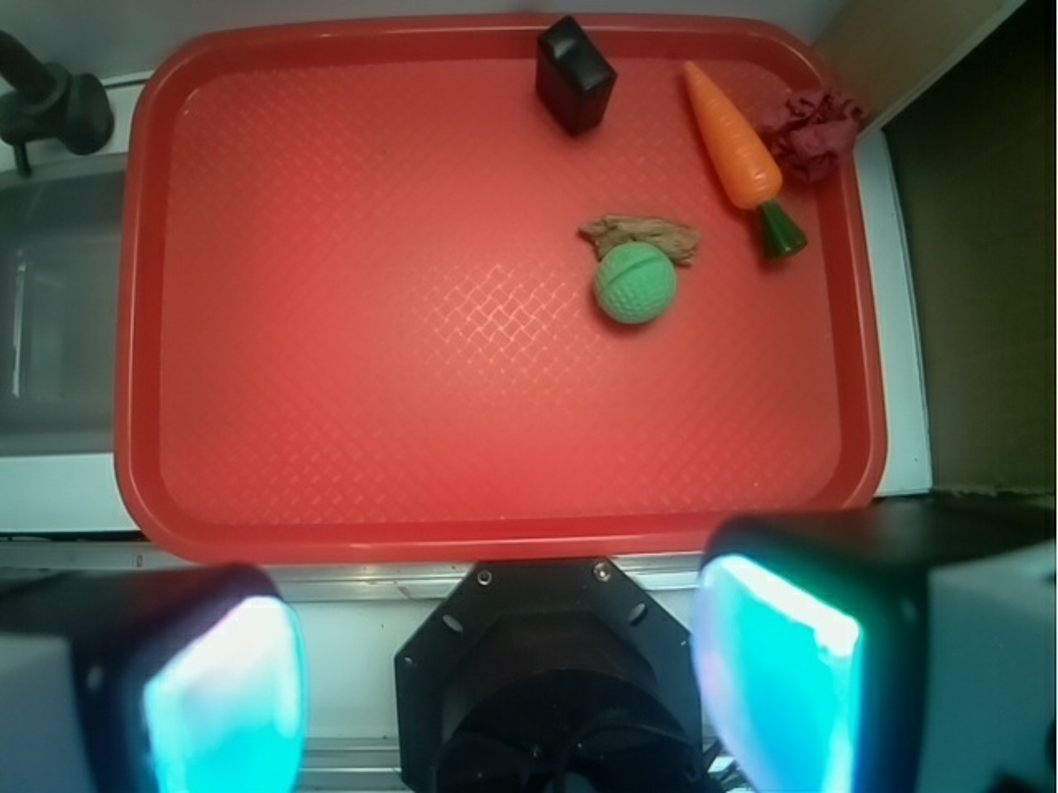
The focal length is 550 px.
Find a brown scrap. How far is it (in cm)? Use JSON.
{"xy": [645, 237], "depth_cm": 28.8}
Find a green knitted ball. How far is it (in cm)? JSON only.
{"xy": [637, 283], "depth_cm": 26.4}
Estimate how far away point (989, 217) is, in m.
0.249
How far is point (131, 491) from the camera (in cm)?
27.5
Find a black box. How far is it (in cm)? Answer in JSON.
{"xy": [574, 73], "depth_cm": 26.6}
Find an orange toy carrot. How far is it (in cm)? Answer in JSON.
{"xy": [736, 146], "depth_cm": 29.2}
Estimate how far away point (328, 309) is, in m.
0.298
